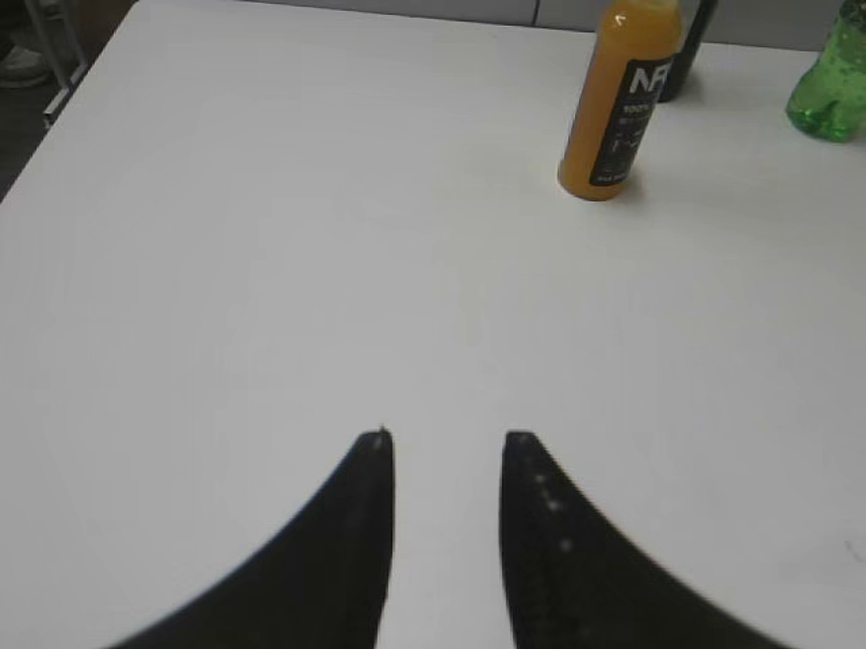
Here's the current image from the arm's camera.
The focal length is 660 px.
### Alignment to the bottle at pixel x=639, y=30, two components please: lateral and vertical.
Right by 112 mm; up by 86 mm

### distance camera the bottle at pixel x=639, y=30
385 mm

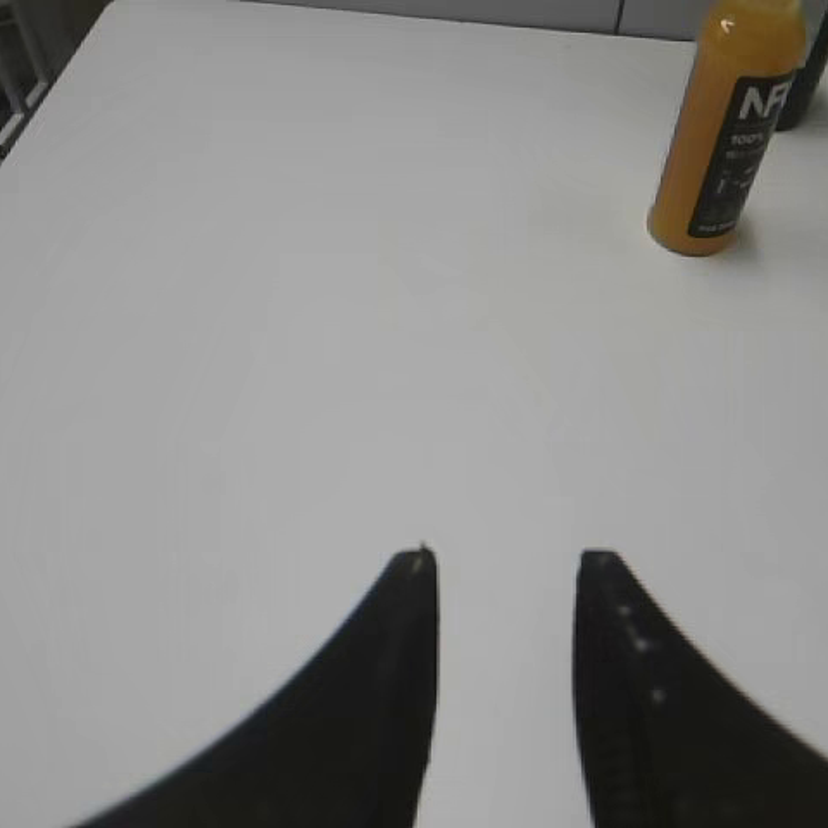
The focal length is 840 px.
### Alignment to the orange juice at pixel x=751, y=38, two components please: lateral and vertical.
Right by 112 mm; up by 86 mm

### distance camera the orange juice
385 mm

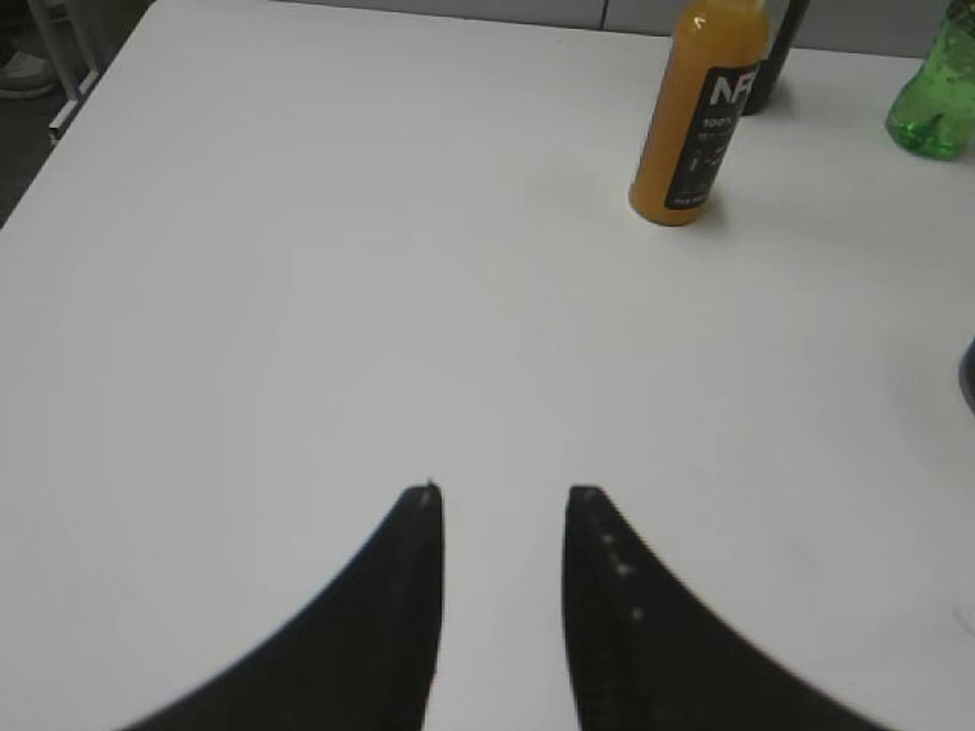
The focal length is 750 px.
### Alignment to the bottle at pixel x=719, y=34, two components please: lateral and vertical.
Right by 112 mm; up by 86 mm

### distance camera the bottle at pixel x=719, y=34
385 mm

